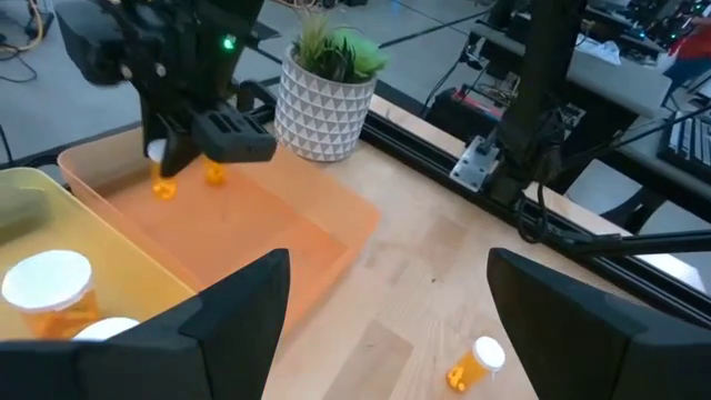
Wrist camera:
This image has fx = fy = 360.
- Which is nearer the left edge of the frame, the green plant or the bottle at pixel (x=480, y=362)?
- the green plant
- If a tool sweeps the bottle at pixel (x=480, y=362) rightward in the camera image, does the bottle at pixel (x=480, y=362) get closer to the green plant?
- no
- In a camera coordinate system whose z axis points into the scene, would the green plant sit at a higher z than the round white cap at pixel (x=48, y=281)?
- yes
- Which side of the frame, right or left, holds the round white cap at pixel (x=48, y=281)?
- left
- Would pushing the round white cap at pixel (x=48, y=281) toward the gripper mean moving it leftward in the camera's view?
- no
